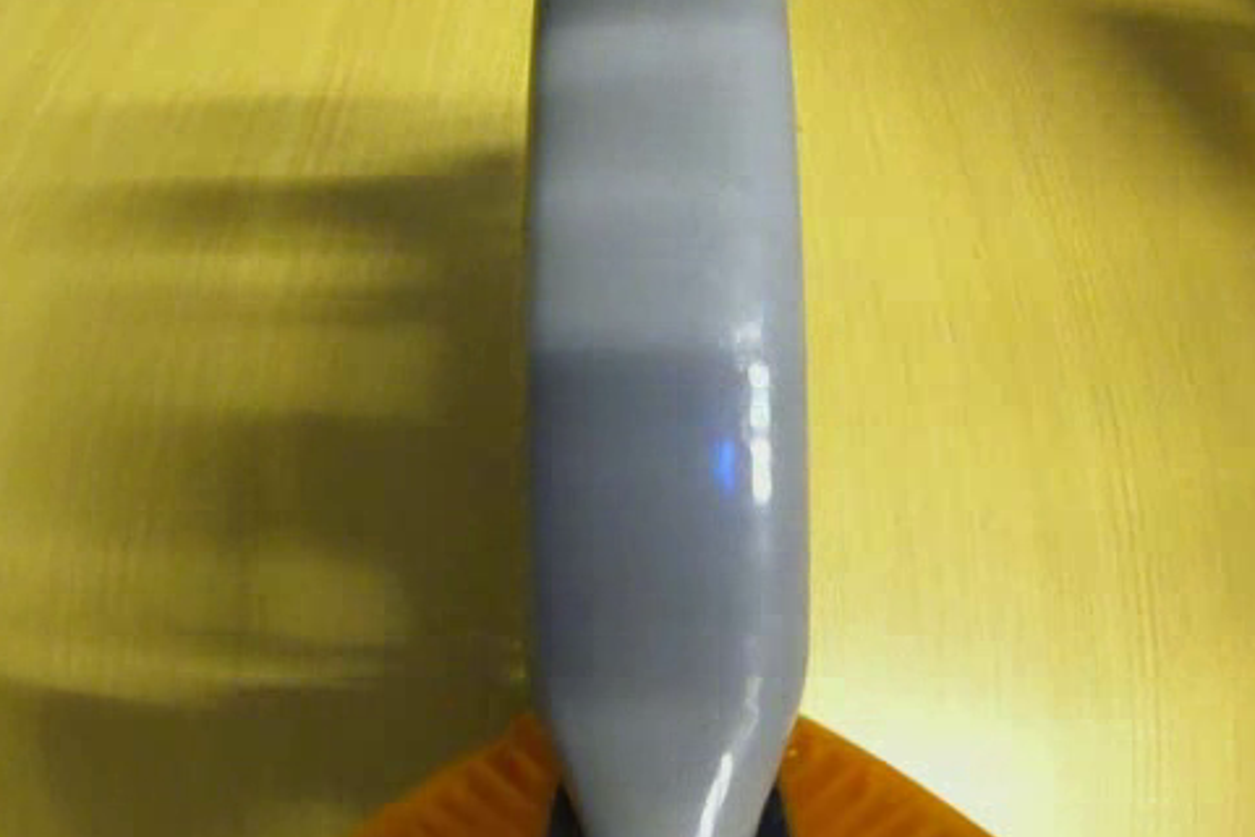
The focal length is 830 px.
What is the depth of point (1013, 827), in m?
0.135
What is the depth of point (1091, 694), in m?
0.151
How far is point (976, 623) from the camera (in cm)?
15.7
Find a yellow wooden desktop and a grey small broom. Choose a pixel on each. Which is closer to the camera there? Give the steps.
Yellow wooden desktop: pixel (1096, 427), depth ≈ 18.2 cm
Grey small broom: pixel (665, 349), depth ≈ 9.1 cm
Depths: 9.1 < 18.2
Answer: grey small broom
